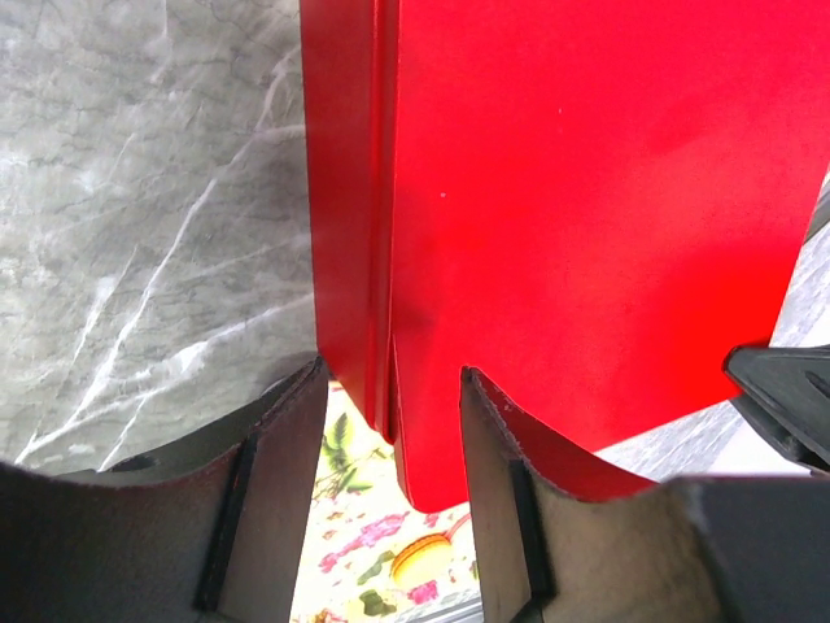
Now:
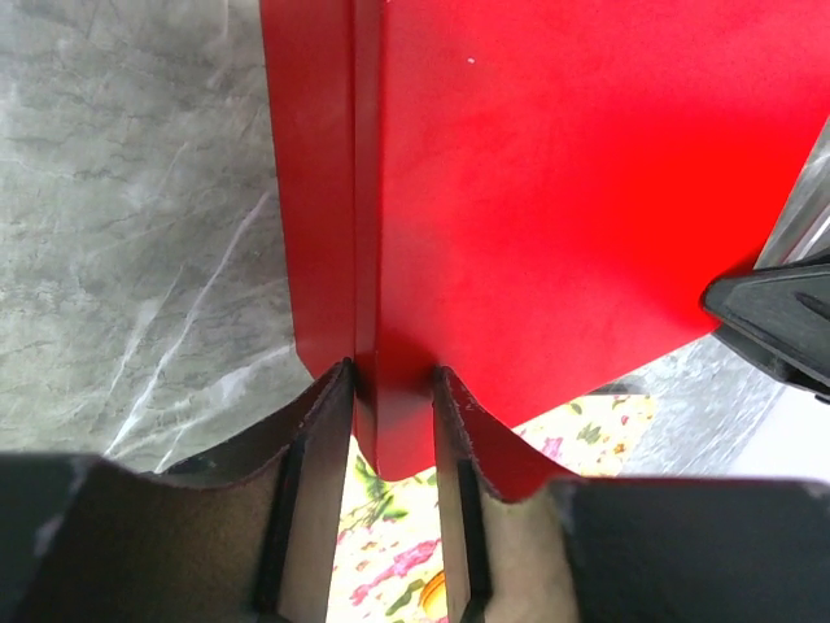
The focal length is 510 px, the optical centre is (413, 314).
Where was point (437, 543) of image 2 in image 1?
[406, 517]
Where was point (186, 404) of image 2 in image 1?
[146, 374]
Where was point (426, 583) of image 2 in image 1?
[395, 555]
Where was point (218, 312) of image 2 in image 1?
[173, 289]
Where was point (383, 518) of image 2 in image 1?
[347, 490]
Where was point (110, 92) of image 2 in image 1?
[59, 87]
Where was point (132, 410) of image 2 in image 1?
[96, 379]
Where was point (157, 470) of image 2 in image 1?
[122, 435]
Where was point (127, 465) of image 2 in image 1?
[93, 429]
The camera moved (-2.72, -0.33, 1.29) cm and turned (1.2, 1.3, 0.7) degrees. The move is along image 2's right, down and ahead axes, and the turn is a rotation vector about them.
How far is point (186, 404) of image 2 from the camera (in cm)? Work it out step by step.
Match in image 1: (146, 374)
Lens distortion: small
Corrected for the turn = (146, 374) rotated by (-1.2, -1.3, -0.7) degrees = (131, 389)
Shift in x = 131 − 186 = -55 px
Pixels from centre = 131 − 413 = -282 px
Depth = (focal length × move right − pixels from centre × move ahead) ÷ shift = (510 × (-2.72) − (-282) × 1.29) ÷ (-55) = (-1387.2 − (-363.78)) ÷ (-55) = -1023.42 ÷ (-55) = 18.6 cm
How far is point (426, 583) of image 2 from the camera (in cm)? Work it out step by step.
Match in image 1: (395, 555)
Lens distortion: small
Corrected for the turn = (395, 555) rotated by (-1.2, -1.3, -0.7) degrees = (386, 569)
Shift in x = 386 − 426 = -40 px
Pixels from centre = 386 − 413 = -27 px
Depth = (focal length × move right − pixels from centre × move ahead) ÷ shift = (510 × (-2.72) − (-27) × 1.29) ÷ (-40) = (-1387.2 − (-34.83)) ÷ (-40) = -1352.37 ÷ (-40) = 33.8 cm
